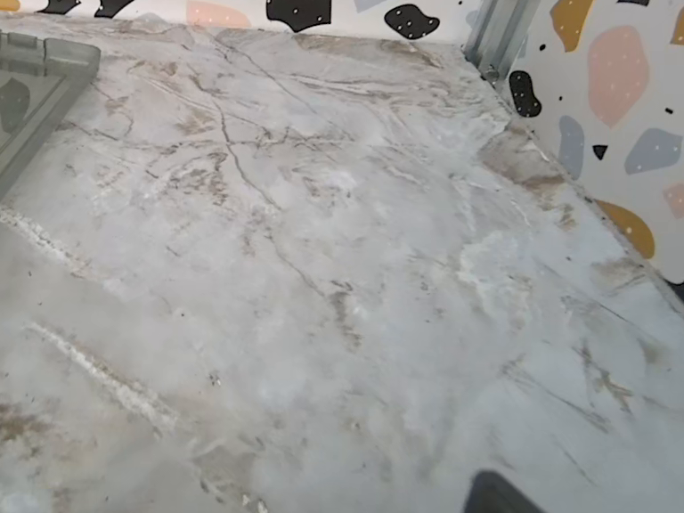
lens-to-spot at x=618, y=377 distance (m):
0.300
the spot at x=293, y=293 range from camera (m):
0.275
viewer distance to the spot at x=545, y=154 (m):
0.421
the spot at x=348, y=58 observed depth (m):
0.457
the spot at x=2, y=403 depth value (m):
0.196
